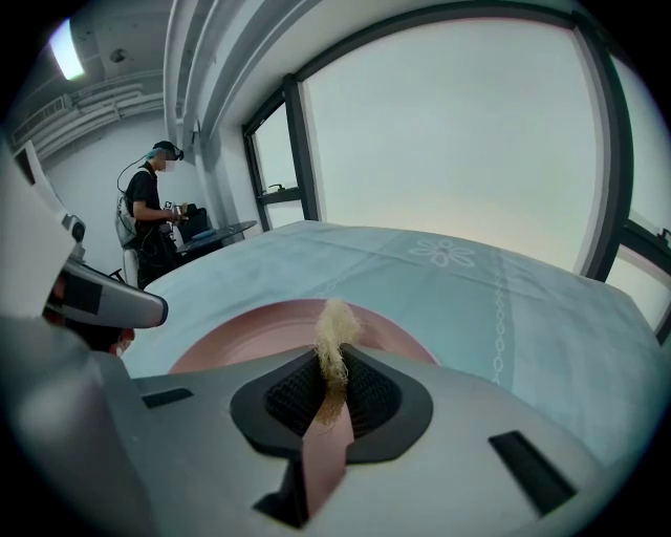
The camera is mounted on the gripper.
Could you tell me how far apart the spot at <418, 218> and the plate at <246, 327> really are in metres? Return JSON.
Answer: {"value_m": 0.844}
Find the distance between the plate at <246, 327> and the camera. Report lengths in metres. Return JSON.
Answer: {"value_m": 0.175}
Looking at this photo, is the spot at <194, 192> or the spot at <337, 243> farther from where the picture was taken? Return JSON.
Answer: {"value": "spot at <194, 192>"}
